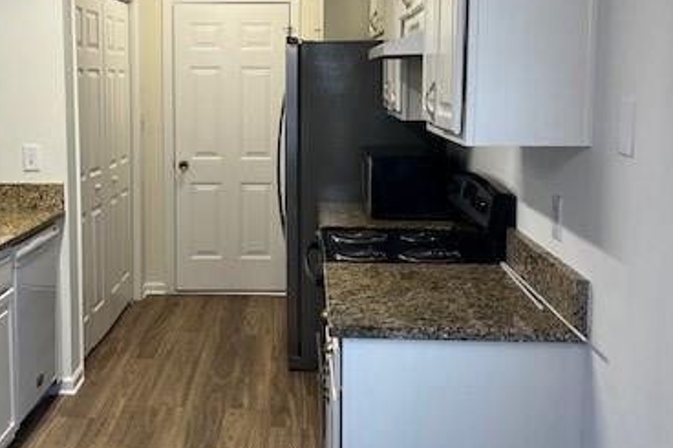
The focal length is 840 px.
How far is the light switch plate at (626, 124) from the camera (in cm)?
174.0
